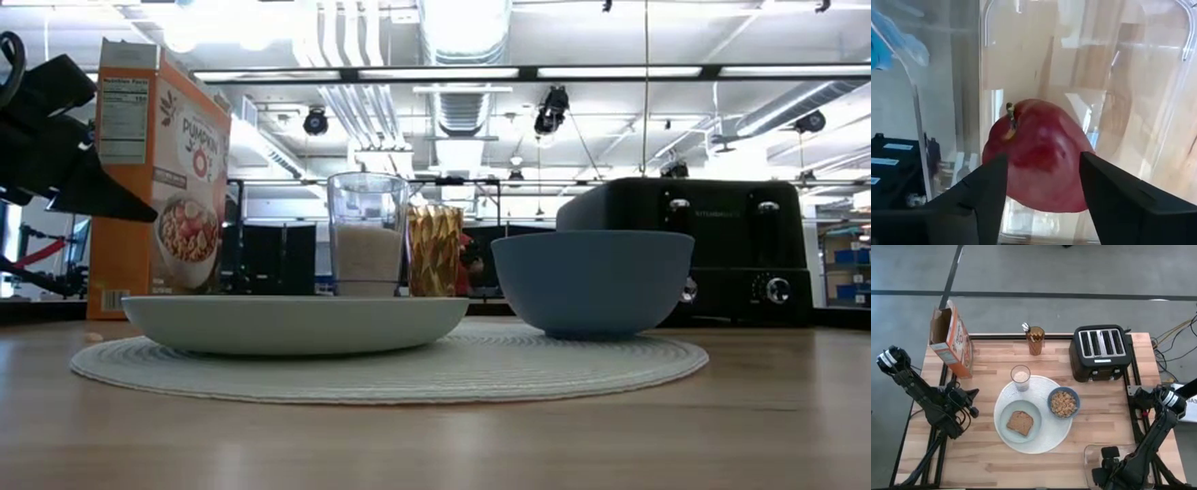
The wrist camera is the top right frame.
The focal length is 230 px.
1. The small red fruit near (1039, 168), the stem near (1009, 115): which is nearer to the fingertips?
The small red fruit.
